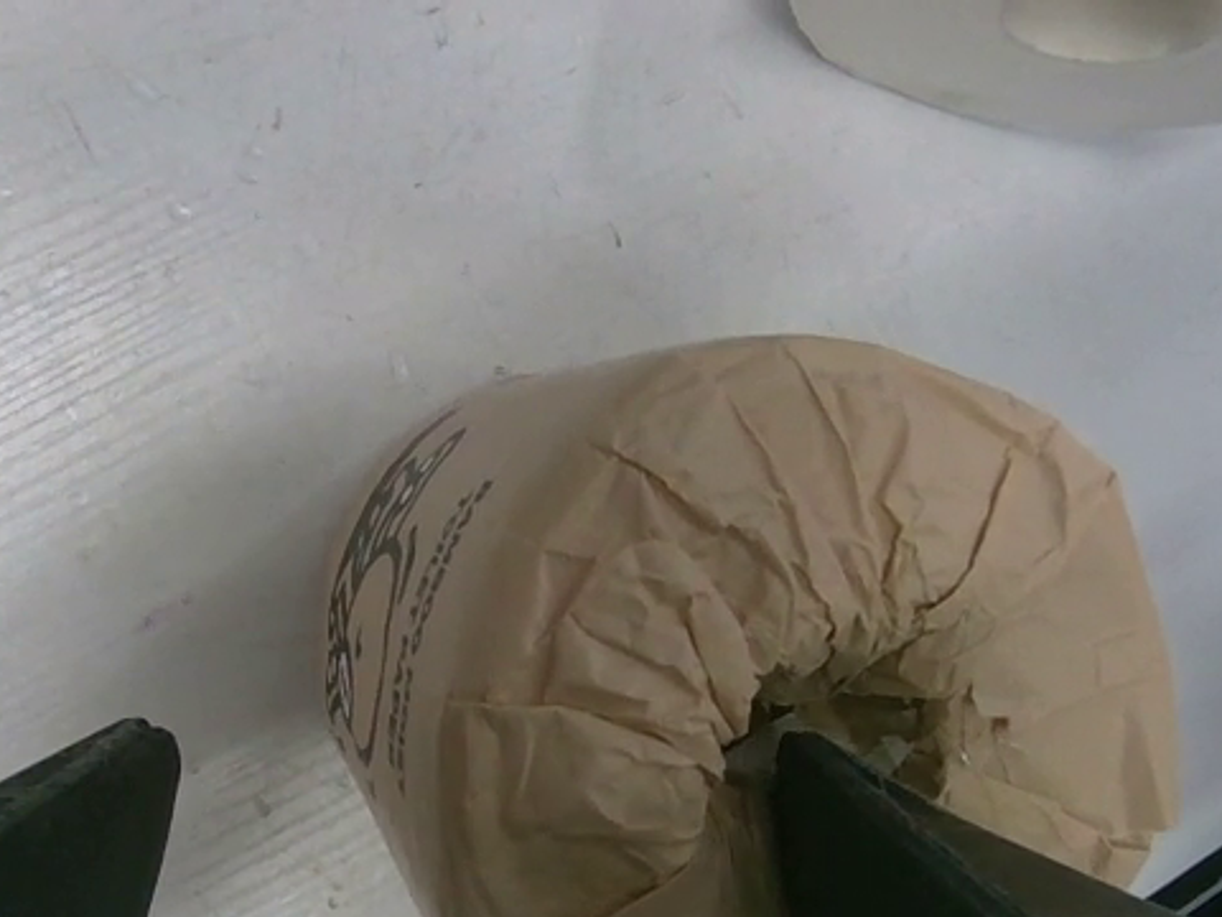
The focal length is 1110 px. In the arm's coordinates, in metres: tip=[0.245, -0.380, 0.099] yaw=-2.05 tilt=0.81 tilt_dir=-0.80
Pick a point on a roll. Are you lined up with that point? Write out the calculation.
Roll: pixel (630, 663)
Where the gripper would land if lowered straight down: (467, 750)
Error right in the picture ≈ 0.007 m
Error up in the picture ≈ 0.017 m
Picture right, in the arm's axes = (cos(yaw), sin(yaw)) = (cos(-2.05), sin(-2.05)) = (-0.461, -0.887)
Picture up, in the arm's axes = (-sin(yaw), cos(yaw)) = (0.887, -0.461)
Move = error right × picture right + error up × picture up = 0.007 × (-0.461, -0.887) + 0.017 × (0.887, -0.461) = (0.012, -0.014) m
New position = tip + move = (0.245, -0.380) + (0.012, -0.014) = (0.257, -0.394) m
Length of the move = √(0.012² + (-0.014)²) = 0.018 m
Lined up (within 0.02 m)? 0.018 < 0.02, so yes
